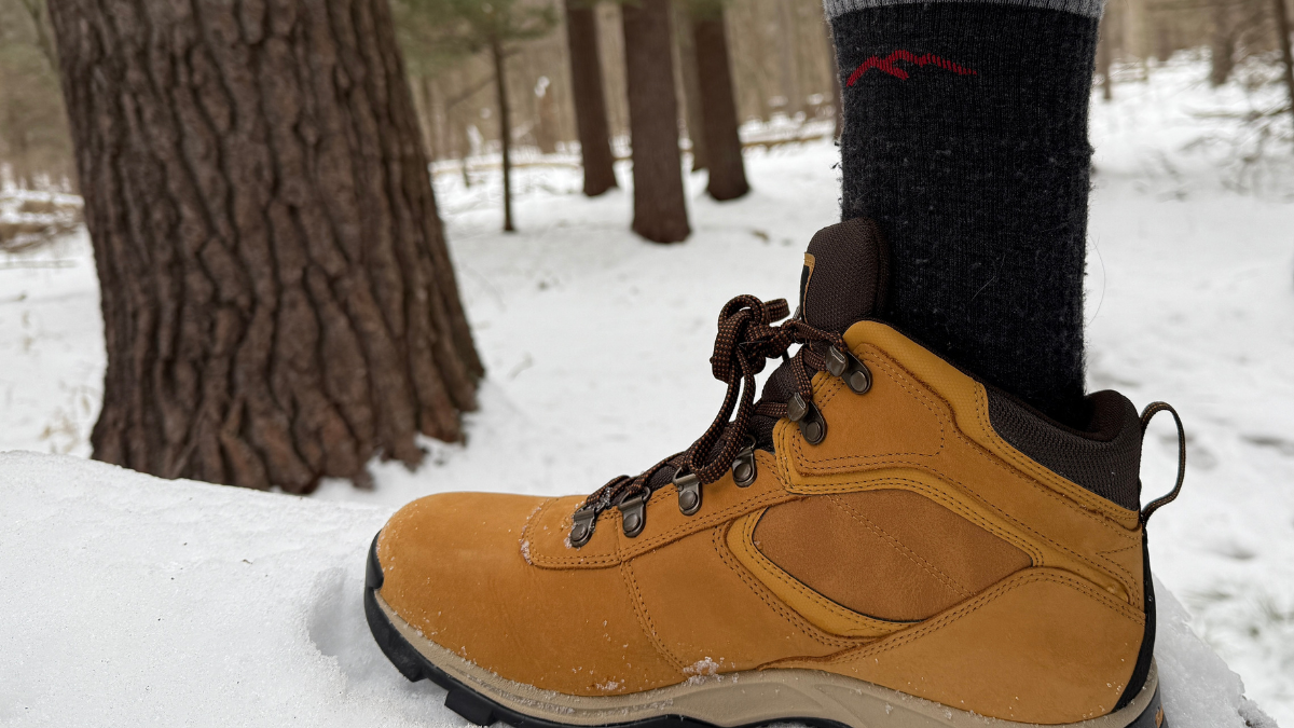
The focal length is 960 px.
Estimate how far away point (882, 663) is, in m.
0.364
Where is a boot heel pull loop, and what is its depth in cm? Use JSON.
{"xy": [1180, 457], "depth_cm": 34.9}
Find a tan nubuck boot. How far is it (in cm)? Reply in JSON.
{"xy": [817, 574], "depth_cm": 36.9}
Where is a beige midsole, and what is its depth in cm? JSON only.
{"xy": [845, 704], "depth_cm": 37.1}
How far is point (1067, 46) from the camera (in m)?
0.346
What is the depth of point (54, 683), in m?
0.357
